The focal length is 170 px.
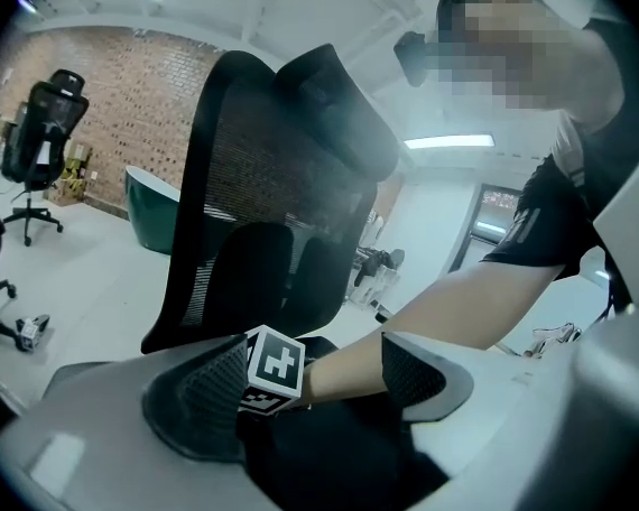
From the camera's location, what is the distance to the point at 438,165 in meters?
2.490

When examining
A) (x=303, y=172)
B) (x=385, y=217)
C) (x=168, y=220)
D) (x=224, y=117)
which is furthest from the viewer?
(x=385, y=217)

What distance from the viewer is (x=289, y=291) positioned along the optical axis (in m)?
0.373

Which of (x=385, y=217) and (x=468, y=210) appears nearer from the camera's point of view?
(x=468, y=210)

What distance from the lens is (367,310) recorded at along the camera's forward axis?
257.5 centimetres

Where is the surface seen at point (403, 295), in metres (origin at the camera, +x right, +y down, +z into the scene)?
(1.355, 0.647, 2.555)

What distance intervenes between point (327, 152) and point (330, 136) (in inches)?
1.41

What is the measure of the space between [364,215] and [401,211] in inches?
116.59

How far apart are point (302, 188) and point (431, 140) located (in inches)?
96.59

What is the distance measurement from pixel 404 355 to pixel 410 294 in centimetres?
281.1

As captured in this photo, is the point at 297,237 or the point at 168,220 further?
the point at 168,220

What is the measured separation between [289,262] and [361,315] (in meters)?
2.269

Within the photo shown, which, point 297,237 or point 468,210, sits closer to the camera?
point 297,237

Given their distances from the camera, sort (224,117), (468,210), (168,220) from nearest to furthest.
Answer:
1. (224,117)
2. (168,220)
3. (468,210)

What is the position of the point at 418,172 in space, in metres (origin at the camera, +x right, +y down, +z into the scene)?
(1.941, -1.633, 2.849)

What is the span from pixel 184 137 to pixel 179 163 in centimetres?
31.2

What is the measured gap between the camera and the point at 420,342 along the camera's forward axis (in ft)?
0.281

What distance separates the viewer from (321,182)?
34.3cm

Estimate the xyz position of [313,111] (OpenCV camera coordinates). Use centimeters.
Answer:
(-1.0, -26.3, 25.3)

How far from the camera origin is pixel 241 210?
248mm

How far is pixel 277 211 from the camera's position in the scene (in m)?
0.292

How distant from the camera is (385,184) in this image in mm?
2905

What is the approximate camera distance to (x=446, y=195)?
7.653ft
